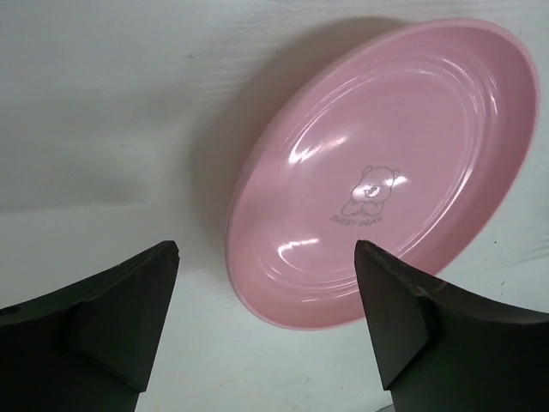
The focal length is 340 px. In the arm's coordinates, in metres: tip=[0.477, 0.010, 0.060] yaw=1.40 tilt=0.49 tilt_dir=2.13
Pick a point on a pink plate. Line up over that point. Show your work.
Pink plate: at (397, 152)
Spot straight below the gripper: (247, 219)
Error right in the picture ≈ 0.095 m
Error up in the picture ≈ 0.017 m
Picture right, in the arm's axes = (cos(yaw), sin(yaw)) = (cos(1.40), sin(1.40)) = (0.170, 0.985)
Picture up, in the arm's axes = (-sin(yaw), cos(yaw)) = (-0.985, 0.170)
Move = error right × picture right + error up × picture up = 0.095 × (0.170, 0.985) + 0.017 × (-0.985, 0.170) = (-0.001, 0.096) m
Goal = tip + move = (0.477, 0.010) + (-0.001, 0.096) = (0.476, 0.106) m
Length of the move = √((-0.001)² + 0.096²) = 0.096 m
Lined up already (within 0.02 m)? 0.096 ≥ 0.02, so no
